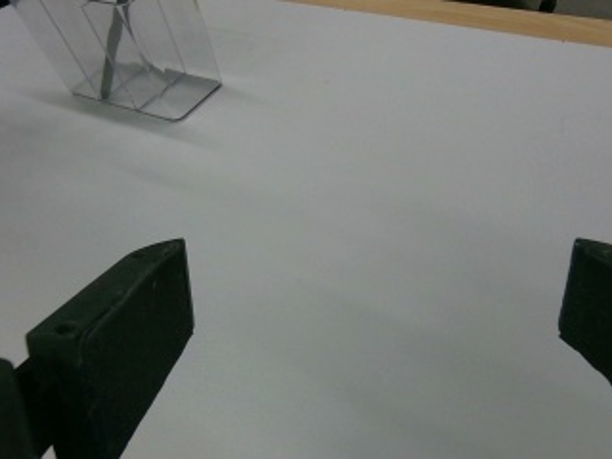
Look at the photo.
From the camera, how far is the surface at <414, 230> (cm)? 22.3 centimeters
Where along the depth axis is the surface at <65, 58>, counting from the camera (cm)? 32.9 centimeters
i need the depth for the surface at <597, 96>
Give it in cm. 27.4 centimeters
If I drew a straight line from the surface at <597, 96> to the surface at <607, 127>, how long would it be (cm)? 3.4 centimeters
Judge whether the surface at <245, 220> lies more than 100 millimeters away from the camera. yes
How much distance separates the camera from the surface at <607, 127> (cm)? 25.4 centimeters
